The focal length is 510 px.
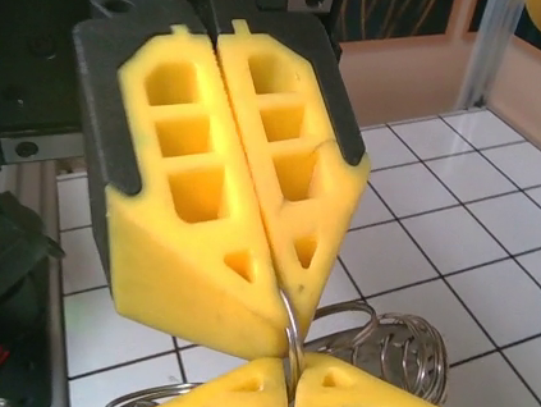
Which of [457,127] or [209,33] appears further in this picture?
[457,127]

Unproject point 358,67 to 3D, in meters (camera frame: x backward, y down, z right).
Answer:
(-0.817, -0.222, 0.144)

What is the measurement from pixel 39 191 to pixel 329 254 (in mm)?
633

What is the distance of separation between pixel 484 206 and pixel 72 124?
62.7cm

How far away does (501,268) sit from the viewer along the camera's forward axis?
58.2cm

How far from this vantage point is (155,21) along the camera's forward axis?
102mm

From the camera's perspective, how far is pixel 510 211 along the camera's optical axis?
66.0 cm

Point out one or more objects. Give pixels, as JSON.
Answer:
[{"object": "keyring", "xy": [381, 353]}]

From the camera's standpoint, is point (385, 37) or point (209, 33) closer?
point (209, 33)

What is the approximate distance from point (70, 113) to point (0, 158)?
0.086 feet

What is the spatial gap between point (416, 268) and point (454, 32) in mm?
467

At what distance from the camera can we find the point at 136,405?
1.436 ft

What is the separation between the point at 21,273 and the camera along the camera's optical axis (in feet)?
1.363

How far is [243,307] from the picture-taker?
0.275ft

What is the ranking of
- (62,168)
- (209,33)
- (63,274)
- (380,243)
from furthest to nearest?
(62,168) → (380,243) → (63,274) → (209,33)

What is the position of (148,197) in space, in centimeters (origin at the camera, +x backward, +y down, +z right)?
(-8.5, -0.1, -2.0)

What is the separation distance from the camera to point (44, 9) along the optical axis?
10.9cm

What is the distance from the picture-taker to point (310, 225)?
0.092m
